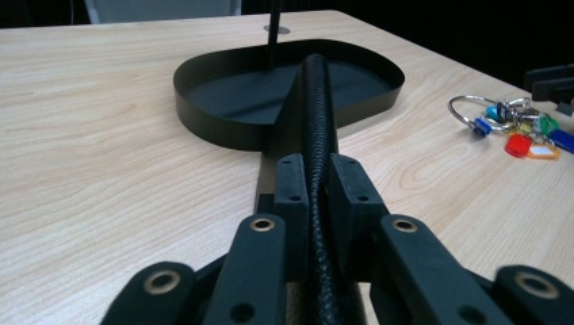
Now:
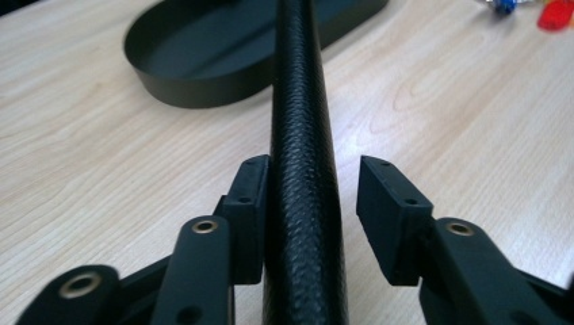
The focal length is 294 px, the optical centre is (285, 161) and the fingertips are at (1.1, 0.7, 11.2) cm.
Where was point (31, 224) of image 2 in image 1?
[41, 217]
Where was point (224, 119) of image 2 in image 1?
[251, 163]
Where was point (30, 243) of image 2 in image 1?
[35, 236]
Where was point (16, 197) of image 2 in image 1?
[29, 187]
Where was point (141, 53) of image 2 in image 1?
[181, 88]
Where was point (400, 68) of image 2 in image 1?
[404, 156]
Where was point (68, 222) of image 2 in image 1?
[82, 224]
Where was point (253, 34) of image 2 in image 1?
[279, 100]
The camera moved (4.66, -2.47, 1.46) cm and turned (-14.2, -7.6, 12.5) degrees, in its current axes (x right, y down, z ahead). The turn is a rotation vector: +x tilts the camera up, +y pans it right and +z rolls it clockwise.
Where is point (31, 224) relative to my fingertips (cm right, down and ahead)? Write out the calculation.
Same point in image 1: (41, 217)
Lens distortion: small
Corrected for the turn = (41, 217) rotated by (14.2, 7.6, -12.5) degrees = (115, 184)
Disparity in x = 115 − 31 = 84 px
Pixels from centre = 115 − 285 = -170 px
Depth = (focal length × move right − pixels from centre × move ahead) ÷ disparity = (294 × 4.66 − (-170) × 1.46) ÷ 84 = (1370.04 − (-248.2)) ÷ 84 = 1618.24 ÷ 84 = 19.3 cm
Right of the camera ≈ -16.9 cm
Down from the camera ≈ 4.1 cm
From the fingertips = (right, down, depth) − fingertips = (-16.9, 4.1, 19.3) − (1.1, 0.7, 11.2) = (-18.0, 3.4, 8.1) cm
Between the fingers? no
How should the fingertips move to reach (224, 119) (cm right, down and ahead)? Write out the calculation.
Same point in image 1: (251, 163)
Lens distortion: small
Corrected for the turn = (251, 163) rotated by (14.2, 7.6, -12.5) degrees = (283, 93)
Disparity in x = 283 − 224 = 59 px
Pixels from centre = 283 − 285 = -2 px
Depth = (focal length × move right − pixels from centre × move ahead) ÷ disparity = (294 × 4.66 − (-2) × 1.46) ÷ 59 = (1370.04 − (-2.92)) ÷ 59 = 1372.96 ÷ 59 = 23.3 cm
Right of the camera = (x − centre x) × depth ÷ focal length = (224 − 285) × 23.3 ÷ 294 = -4.8 cm
Down from the camera = (y − centre y) × depth ÷ focal length = (119 − 161) × 23.3 ÷ 294 = -3.3 cm
From the fingertips = (right, down, depth) − fingertips = (-4.8, -3.3, 23.3) − (1.1, 0.7, 11.2) = (-5.9, -4.0, 12.1) cm
Between the fingers? no
